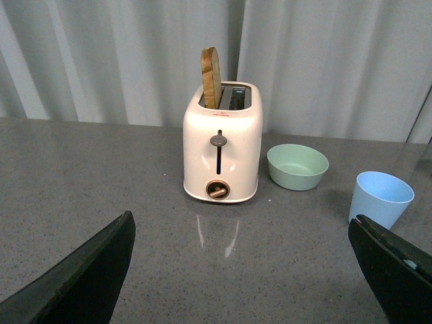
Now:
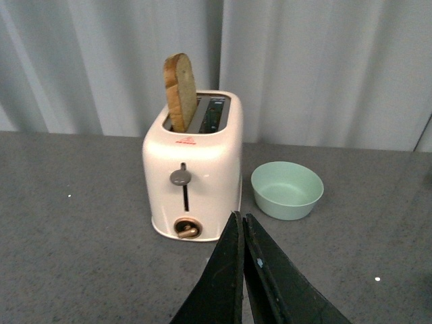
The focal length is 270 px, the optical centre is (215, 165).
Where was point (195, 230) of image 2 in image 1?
[224, 190]
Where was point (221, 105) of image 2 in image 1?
[242, 93]
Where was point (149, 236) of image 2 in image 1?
[181, 200]
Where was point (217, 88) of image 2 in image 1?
[236, 81]
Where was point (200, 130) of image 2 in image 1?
[229, 109]
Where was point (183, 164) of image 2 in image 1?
[219, 131]
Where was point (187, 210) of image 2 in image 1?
[218, 173]
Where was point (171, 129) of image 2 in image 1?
[205, 107]
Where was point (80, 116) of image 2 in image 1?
[108, 106]
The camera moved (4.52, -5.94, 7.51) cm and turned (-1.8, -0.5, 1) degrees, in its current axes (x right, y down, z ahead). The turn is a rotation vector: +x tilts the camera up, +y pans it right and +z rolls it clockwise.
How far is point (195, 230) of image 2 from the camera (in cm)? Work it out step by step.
Same point in image 1: (224, 190)
Lens distortion: small
Without the rotation = (224, 190) rotated by (1.8, 0.5, -1) degrees = (227, 181)
Parallax in y = 181 - 230 = -49 px
Pixels from centre = 181 - 165 = 16 px
Depth = (focal length * move down - pixels from centre * move ahead) / parallax = (270 * (-5.94) - 16 * 7.51) / (-49) = (-1603.8 - 120.16) / (-49) = -1723.96 / (-49) = 35.2 cm
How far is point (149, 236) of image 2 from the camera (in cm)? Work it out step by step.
Same point in image 1: (181, 200)
Lens distortion: small
Without the rotation = (181, 200) rotated by (1.8, 0.5, -1) degrees = (184, 192)
Parallax in y = 192 - 236 = -44 px
Pixels from centre = 192 - 165 = 27 px
Depth = (focal length * move down - pixels from centre * move ahead) / parallax = (270 * (-5.94) - 27 * 7.51) / (-44) = (-1603.8 - 202.77) / (-44) = -1806.57 / (-44) = 41.1 cm
